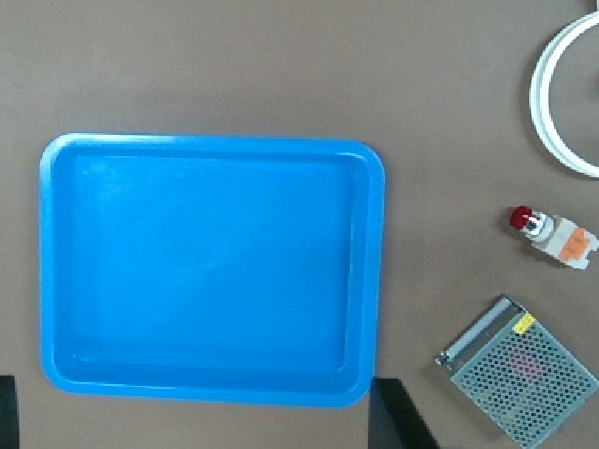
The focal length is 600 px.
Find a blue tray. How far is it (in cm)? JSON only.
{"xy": [211, 263], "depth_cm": 61.3}
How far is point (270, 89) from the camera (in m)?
0.595
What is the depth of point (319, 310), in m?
0.612
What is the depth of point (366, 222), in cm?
57.5
